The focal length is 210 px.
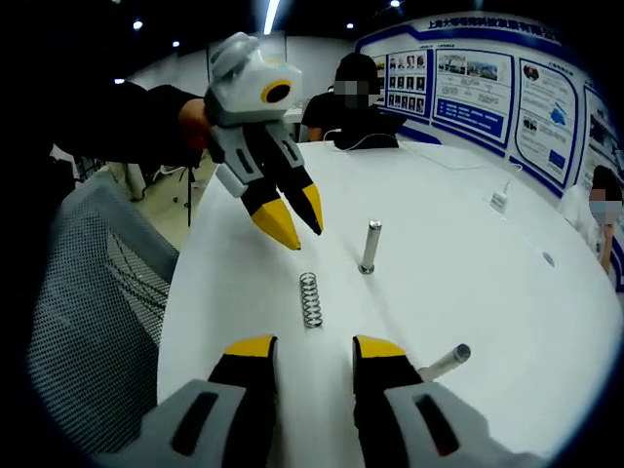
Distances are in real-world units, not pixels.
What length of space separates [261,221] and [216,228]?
14.6 centimetres

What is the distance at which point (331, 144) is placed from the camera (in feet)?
2.001

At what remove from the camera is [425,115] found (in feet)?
6.998

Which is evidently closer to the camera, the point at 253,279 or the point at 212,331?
the point at 212,331

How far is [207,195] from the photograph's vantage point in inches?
14.08

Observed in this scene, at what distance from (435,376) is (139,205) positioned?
3242mm

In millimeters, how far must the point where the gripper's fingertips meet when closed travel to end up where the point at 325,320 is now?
40

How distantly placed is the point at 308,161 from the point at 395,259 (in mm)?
355

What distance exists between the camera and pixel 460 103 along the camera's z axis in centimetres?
150.3

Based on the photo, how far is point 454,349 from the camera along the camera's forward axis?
3.30 inches

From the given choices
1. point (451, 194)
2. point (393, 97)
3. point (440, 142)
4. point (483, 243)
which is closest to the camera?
point (483, 243)

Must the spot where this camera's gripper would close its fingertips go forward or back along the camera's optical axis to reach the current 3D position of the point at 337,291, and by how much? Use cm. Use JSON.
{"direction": "forward", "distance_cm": 6.3}

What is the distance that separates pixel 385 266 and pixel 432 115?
2866mm

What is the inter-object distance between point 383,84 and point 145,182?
4.395 meters

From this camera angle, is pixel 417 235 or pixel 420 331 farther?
pixel 417 235

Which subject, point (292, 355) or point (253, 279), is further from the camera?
point (253, 279)

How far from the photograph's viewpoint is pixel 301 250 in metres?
0.234

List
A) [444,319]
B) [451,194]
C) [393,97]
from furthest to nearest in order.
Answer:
[393,97], [451,194], [444,319]

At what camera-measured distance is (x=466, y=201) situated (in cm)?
33.3

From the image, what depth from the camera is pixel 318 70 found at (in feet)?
10.015

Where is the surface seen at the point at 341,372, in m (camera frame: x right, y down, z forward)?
(0.019, 0.097, 0.128)

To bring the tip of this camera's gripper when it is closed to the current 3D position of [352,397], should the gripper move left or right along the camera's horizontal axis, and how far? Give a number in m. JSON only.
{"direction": "right", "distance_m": 0.022}

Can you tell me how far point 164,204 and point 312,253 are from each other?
254.6 centimetres

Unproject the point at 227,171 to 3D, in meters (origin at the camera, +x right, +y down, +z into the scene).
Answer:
(-0.069, -0.055, 0.145)

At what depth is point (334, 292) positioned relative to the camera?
0.614 ft

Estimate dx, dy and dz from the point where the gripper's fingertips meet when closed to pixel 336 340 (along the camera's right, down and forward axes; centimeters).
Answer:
(1.3, 1.8, 2.4)

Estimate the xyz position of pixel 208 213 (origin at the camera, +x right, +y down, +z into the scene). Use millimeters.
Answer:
(-177, -46, 305)
